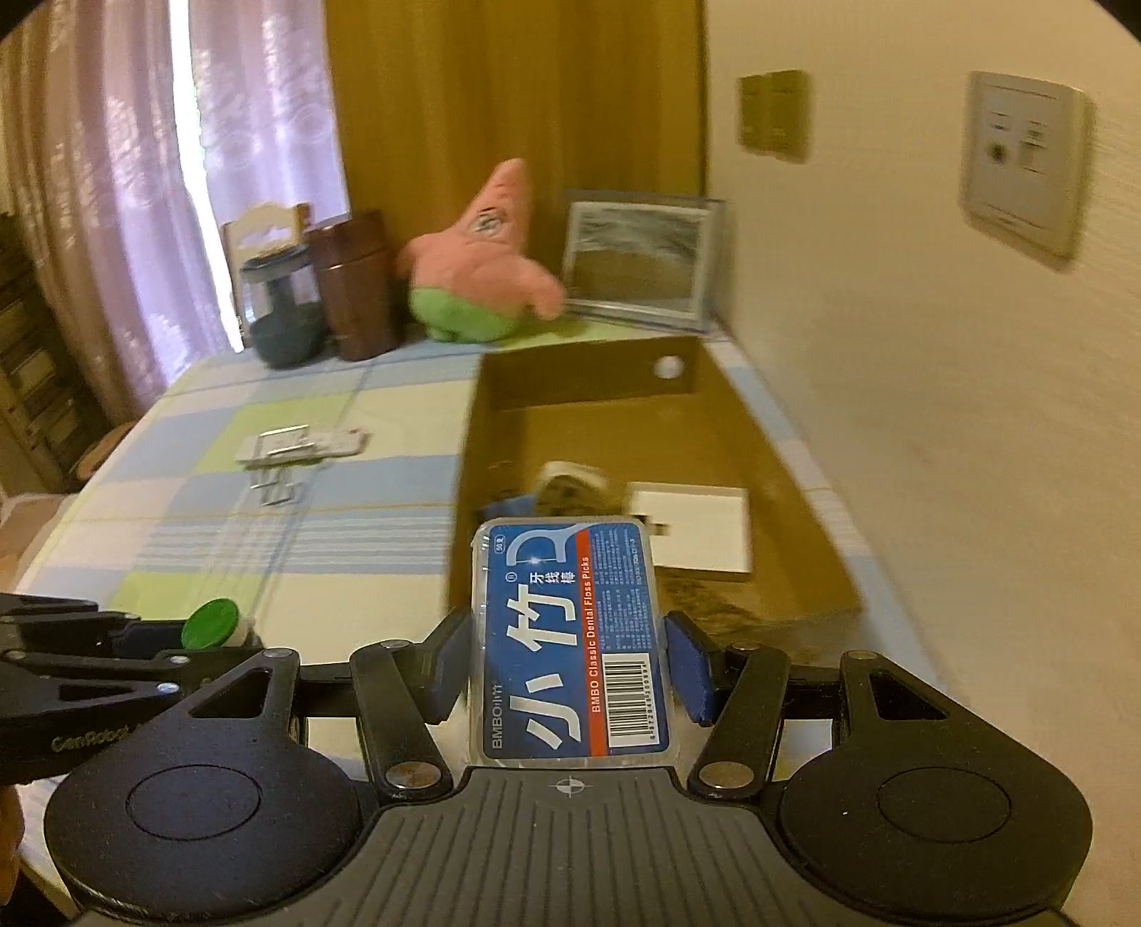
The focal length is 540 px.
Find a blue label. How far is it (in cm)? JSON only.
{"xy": [572, 684], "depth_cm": 12.0}
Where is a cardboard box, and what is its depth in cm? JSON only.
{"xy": [612, 407], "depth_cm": 51.4}
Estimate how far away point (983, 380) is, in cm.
21.8
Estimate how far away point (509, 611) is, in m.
0.132
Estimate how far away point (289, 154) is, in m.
1.175
